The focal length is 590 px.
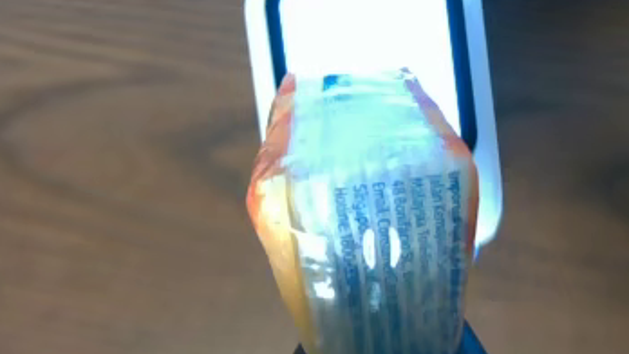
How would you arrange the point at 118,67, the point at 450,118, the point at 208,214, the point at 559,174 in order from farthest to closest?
the point at 118,67 → the point at 208,214 → the point at 559,174 → the point at 450,118

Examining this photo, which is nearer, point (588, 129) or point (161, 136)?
point (588, 129)

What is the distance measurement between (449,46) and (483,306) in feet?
0.410

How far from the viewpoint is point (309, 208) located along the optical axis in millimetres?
69

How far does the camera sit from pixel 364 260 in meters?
0.069

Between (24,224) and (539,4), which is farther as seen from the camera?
(24,224)

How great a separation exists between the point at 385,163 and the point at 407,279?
14 mm

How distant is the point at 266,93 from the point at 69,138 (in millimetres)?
146

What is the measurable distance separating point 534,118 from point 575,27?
0.179 ft

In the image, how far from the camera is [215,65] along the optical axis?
0.316m

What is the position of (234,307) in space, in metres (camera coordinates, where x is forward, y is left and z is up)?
(0.287, 0.037, -0.062)

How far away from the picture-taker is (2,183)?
32.1cm

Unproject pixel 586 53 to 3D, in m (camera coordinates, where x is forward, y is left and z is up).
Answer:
(0.284, -0.139, 0.063)

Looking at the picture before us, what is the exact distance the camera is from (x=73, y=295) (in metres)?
0.302

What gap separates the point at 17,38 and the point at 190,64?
0.102 meters

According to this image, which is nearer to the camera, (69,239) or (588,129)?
(588,129)

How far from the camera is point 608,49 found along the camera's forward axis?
0.928 ft

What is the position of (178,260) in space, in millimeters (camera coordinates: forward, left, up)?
(296, 66, -41)

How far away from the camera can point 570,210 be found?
10.61 inches

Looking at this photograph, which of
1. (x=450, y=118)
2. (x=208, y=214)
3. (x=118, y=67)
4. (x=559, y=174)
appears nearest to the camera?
(x=450, y=118)

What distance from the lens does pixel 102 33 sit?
1.087 ft

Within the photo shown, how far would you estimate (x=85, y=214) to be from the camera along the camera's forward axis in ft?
1.017
